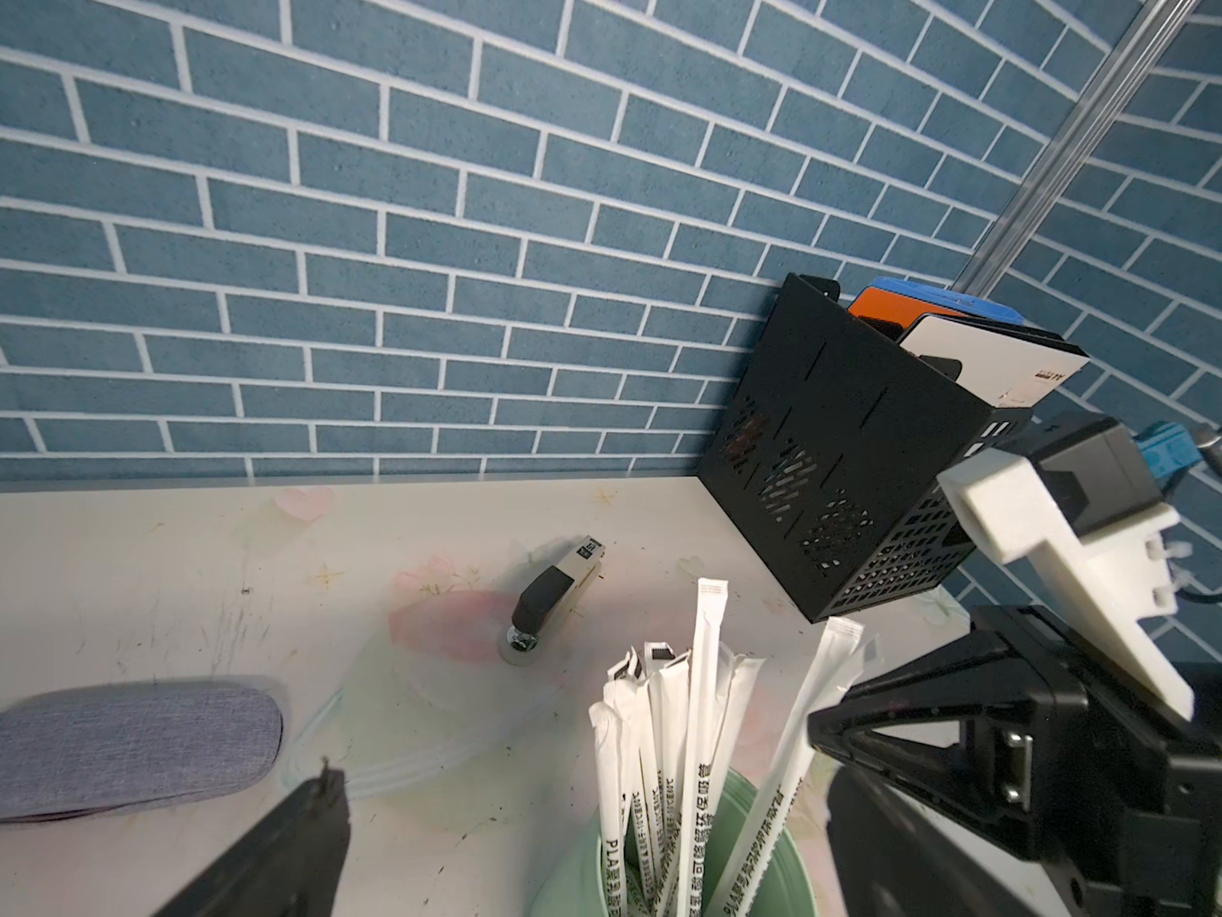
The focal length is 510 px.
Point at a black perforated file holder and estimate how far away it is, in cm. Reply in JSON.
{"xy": [843, 428], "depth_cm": 51.9}
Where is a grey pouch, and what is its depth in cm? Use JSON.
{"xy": [121, 746], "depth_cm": 29.9}
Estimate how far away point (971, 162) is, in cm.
58.2
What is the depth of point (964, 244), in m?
0.657
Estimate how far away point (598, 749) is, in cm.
19.8
